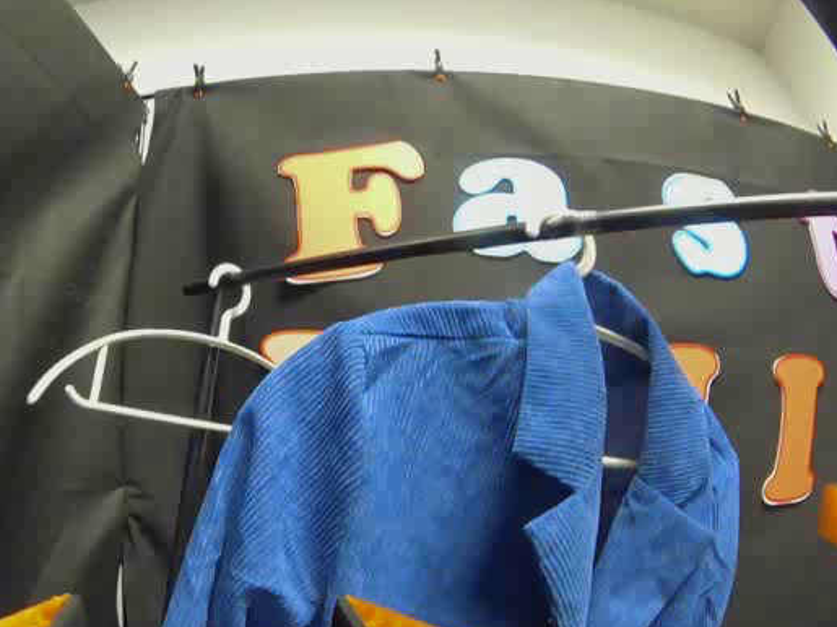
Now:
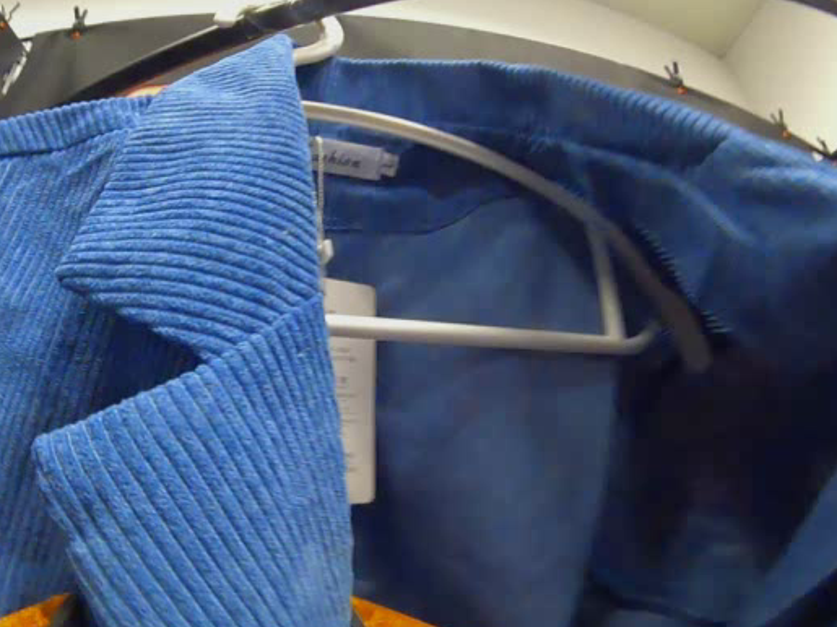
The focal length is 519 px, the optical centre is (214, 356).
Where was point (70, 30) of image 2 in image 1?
[192, 88]
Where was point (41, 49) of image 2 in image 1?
[168, 110]
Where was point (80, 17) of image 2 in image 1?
[199, 74]
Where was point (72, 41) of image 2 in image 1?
[197, 101]
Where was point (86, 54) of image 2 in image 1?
[218, 117]
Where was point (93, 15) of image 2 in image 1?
[210, 71]
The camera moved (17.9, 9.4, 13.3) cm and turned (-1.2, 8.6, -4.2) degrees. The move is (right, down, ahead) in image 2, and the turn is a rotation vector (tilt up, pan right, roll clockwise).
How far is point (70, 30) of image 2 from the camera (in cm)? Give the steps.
In image 1: (192, 88)
Lens distortion: too large to triangulate
Estimated depth ≈ 103.6 cm
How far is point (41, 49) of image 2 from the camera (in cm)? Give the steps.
In image 1: (168, 110)
Lens distortion: too large to triangulate
Estimated depth ≈ 103.3 cm
